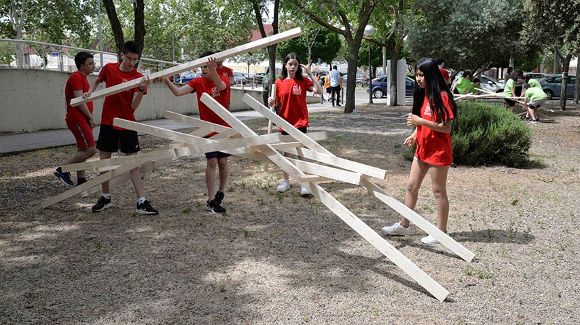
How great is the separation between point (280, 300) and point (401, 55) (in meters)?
53.9

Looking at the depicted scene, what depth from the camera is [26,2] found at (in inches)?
1241

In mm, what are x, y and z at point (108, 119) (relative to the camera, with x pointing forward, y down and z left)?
(5434, -444, 1884)

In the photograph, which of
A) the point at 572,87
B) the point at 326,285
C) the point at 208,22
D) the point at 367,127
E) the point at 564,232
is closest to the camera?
the point at 326,285

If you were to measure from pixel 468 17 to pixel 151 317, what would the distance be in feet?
71.4

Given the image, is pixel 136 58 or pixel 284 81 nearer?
pixel 136 58

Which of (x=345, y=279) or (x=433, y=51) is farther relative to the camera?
(x=433, y=51)

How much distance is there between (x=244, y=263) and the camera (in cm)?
430

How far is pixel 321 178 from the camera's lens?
421 cm

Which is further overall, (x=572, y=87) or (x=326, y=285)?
(x=572, y=87)

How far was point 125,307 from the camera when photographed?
347 cm

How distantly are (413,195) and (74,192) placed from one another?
11.2 feet

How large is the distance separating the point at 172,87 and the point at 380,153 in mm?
5439

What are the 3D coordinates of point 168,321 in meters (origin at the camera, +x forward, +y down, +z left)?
(3.29, 1.00, 0.76)

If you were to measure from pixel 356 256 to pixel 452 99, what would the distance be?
155 centimetres

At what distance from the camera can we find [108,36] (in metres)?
51.7

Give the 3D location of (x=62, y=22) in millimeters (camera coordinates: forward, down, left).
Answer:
(31625, -8485, 13711)

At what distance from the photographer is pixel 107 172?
17.0ft

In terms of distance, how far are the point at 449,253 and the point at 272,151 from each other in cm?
179

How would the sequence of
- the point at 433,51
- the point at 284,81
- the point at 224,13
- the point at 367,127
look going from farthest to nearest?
the point at 433,51 → the point at 224,13 → the point at 367,127 → the point at 284,81

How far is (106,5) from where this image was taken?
10328 mm

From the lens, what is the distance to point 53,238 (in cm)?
487

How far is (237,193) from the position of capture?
22.0ft
